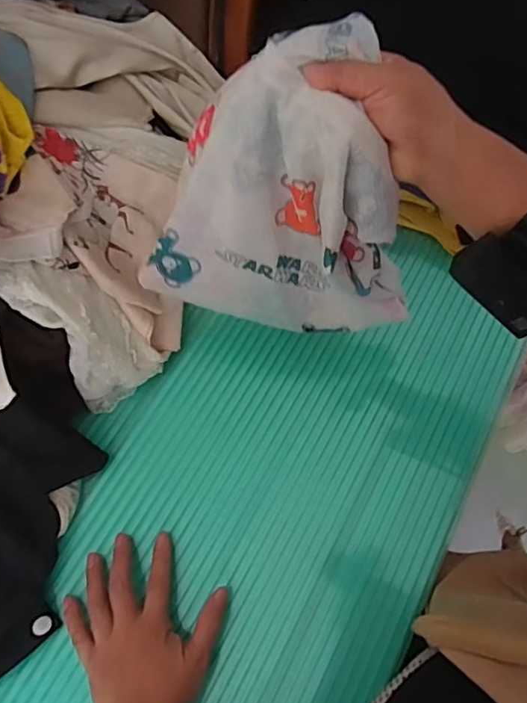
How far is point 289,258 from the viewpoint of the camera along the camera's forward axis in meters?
0.47

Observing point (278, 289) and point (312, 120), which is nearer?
point (312, 120)

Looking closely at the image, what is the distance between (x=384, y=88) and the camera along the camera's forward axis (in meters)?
0.32

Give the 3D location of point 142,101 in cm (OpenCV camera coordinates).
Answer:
(-13.7, -29.4, 64.4)

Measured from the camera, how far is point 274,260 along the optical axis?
1.533 ft

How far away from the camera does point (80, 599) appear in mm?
545

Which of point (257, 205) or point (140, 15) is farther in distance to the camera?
point (140, 15)

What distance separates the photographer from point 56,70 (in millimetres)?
604

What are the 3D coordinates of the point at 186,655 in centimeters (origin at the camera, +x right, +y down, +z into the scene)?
(-5.9, 24.9, 49.0)

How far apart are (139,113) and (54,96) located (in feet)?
0.28

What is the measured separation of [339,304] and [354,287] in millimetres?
68

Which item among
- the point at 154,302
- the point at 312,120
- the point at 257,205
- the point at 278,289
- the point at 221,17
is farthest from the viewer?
the point at 221,17

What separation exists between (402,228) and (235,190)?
0.30m

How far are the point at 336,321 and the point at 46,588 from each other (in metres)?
0.35

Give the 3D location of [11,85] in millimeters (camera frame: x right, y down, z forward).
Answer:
(-236, -257, 545)

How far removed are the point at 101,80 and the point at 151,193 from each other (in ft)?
0.48

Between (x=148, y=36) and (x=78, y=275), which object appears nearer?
(x=78, y=275)

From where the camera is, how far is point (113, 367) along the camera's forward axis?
0.57m

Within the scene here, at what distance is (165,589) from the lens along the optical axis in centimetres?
52.6

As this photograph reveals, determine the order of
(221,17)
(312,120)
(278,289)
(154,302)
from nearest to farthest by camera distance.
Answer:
(312,120) → (278,289) → (154,302) → (221,17)

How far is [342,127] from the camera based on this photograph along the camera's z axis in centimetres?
33.0

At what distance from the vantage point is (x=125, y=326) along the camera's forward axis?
0.58 metres

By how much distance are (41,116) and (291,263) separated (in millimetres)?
309
